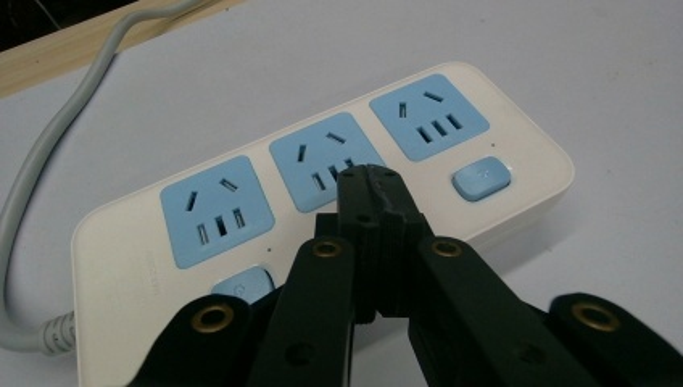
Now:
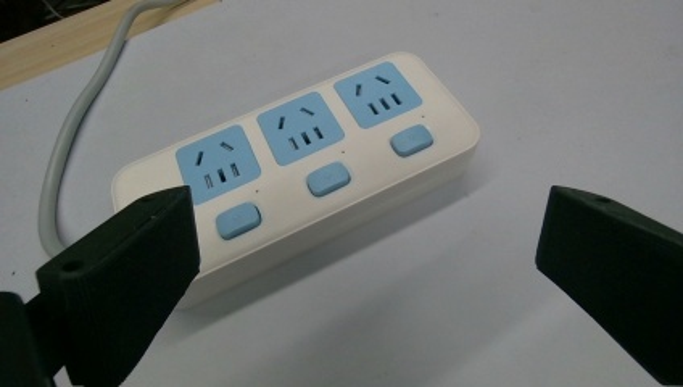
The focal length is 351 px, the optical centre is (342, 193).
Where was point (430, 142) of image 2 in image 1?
[508, 181]
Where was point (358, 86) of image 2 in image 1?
[401, 104]
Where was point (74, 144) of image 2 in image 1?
[43, 176]
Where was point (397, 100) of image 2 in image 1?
[455, 123]
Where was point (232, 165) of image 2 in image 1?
[236, 211]
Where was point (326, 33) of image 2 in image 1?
[350, 43]
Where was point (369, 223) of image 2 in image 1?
hidden
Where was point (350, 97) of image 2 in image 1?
[392, 119]
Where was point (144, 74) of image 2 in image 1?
[134, 92]
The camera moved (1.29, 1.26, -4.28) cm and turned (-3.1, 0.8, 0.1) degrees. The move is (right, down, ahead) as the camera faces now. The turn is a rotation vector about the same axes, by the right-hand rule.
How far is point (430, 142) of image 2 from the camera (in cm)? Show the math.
Same point in image 1: (508, 181)
Lens distortion: small
Without the rotation = (508, 181) rotated by (3.1, -0.8, -0.1) degrees = (503, 162)
Shift in x = 503 - 430 = 73 px
Pixels from centre = 503 - 342 = 161 px
Depth = (focal length · move right - pixels from centre · move ahead) / shift = (351 · 1.29 - 161 · (-4.28)) / 73 = (452.79 - (-689.08)) / 73 = 1141.87 / 73 = 15.6 cm
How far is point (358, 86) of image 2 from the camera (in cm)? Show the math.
Same point in image 1: (401, 104)
Lens distortion: small
Without the rotation = (401, 104) rotated by (3.1, -0.8, -0.1) degrees = (397, 84)
Shift in x = 397 - 358 = 39 px
Pixels from centre = 397 - 342 = 55 px
Depth = (focal length · move right - pixels from centre · move ahead) / shift = (351 · 1.29 - 55 · (-4.28)) / 39 = (452.79 - (-235.4)) / 39 = 688.19 / 39 = 17.6 cm
